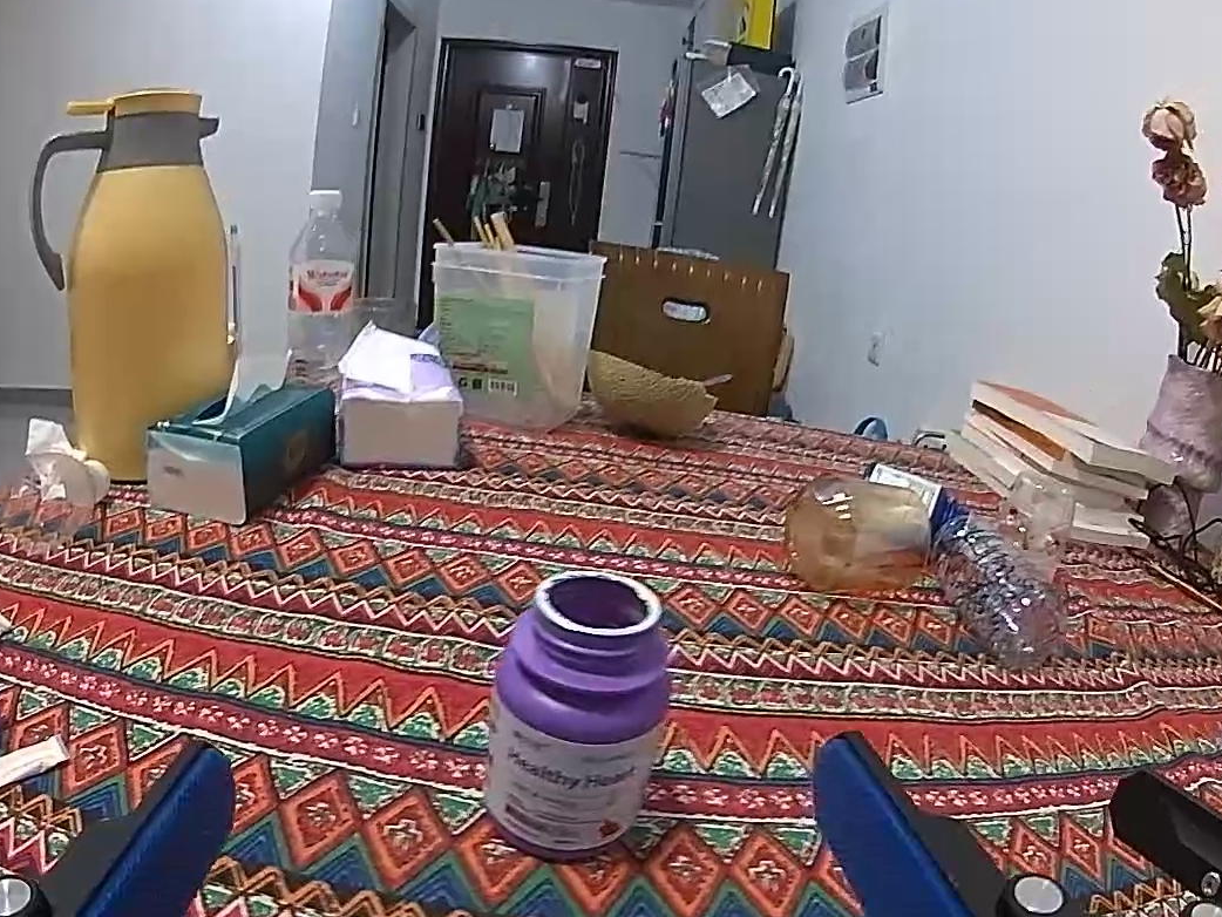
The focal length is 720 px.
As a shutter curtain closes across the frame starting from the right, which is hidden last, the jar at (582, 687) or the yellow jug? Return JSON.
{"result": "the yellow jug"}
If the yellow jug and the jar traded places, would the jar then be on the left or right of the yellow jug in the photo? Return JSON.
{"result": "left"}
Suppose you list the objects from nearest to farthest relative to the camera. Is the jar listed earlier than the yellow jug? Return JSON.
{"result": "yes"}
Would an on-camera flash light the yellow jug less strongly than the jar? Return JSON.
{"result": "yes"}
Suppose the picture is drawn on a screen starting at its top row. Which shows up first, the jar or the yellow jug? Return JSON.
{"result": "the yellow jug"}
